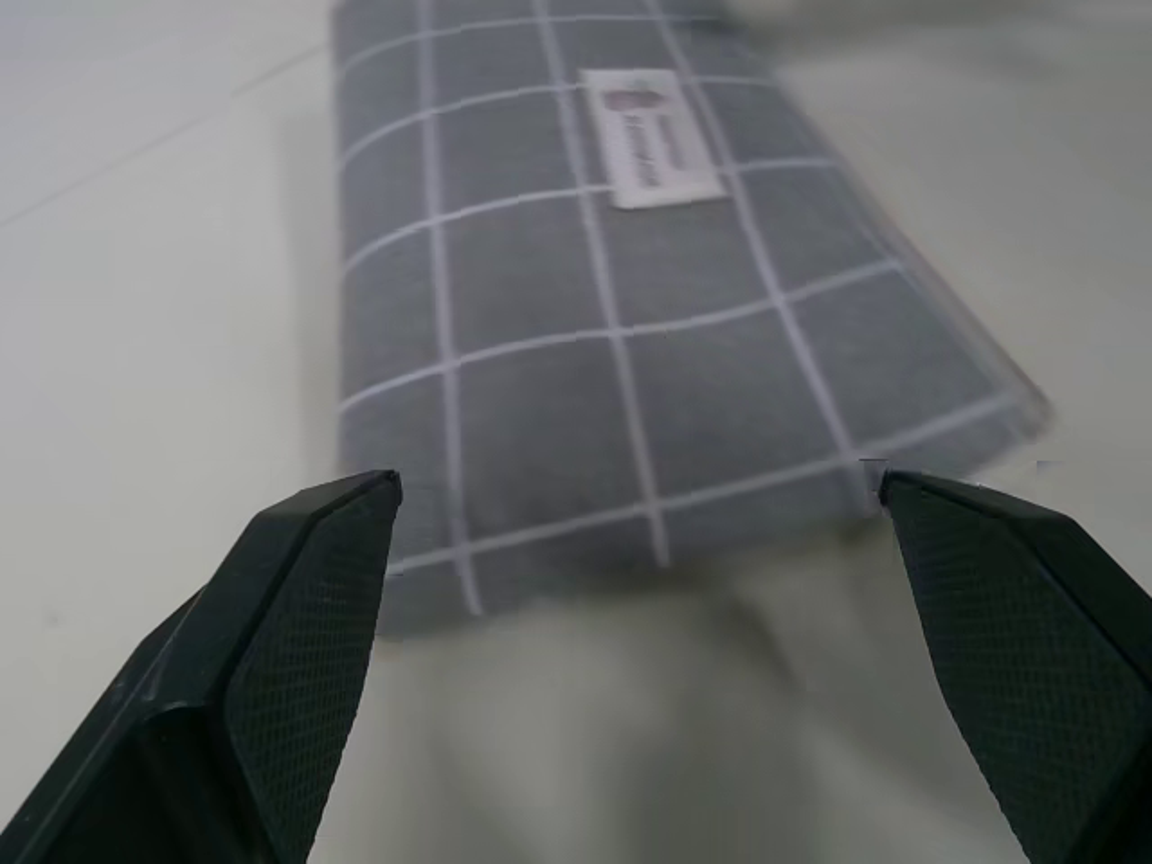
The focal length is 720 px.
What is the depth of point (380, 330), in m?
0.145
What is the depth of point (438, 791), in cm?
10.9
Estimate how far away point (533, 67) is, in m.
0.176
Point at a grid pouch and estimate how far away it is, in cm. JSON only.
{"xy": [614, 344], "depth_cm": 13.0}
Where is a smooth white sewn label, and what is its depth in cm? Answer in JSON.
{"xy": [647, 135], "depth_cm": 16.0}
